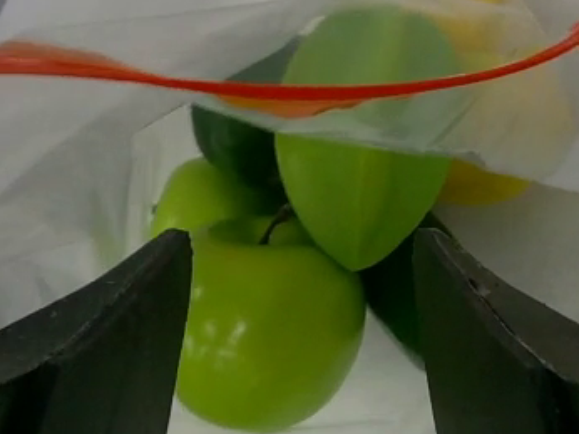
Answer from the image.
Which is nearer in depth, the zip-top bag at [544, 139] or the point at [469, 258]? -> the point at [469, 258]
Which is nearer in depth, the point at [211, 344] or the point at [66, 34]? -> the point at [211, 344]
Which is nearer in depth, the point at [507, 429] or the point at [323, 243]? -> the point at [507, 429]
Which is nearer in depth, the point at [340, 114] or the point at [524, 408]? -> the point at [524, 408]
